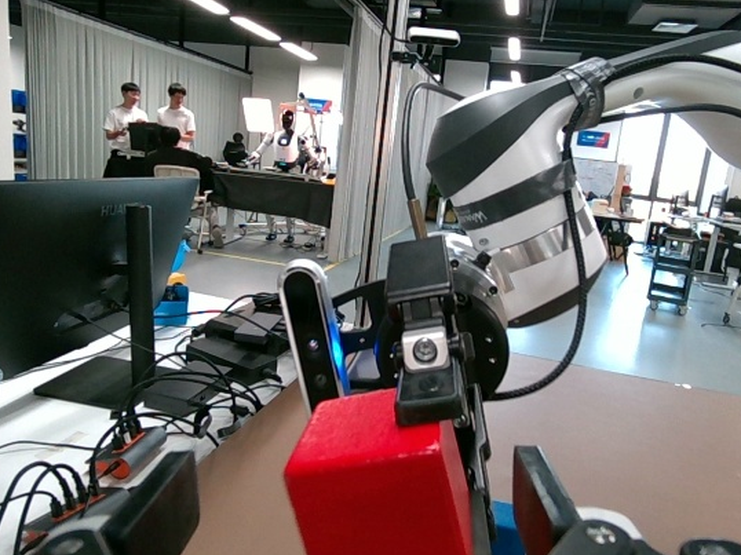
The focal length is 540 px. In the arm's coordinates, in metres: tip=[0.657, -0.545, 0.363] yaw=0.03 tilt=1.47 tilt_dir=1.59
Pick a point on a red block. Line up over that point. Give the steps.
Red block: at (379, 495)
Going straight down, the gripper lands: below the picture
Error right in the picture: about 0.010 m
Error up in the picture: about 0.026 m
Picture right, in the arm's axes = (cos(yaw), sin(yaw)) = (cos(0.03), sin(0.03)) = (1.000, 0.030)
Picture up, in the arm's axes = (-sin(yaw), cos(yaw)) = (-0.030, 1.000)
Move = error right * picture right + error up * picture up = 0.010 * (1.000, 0.030) + 0.026 * (-0.030, 1.000) = (0.009, 0.026) m
Goal = tip + move = (0.657, -0.545) + (0.009, 0.026) = (0.666, -0.519) m
Distance to move = sqrt(0.009^2 + 0.026^2) = 0.028 m
Lined up to begin with (within 0.02 m)? 0.028 >= 0.02, so no
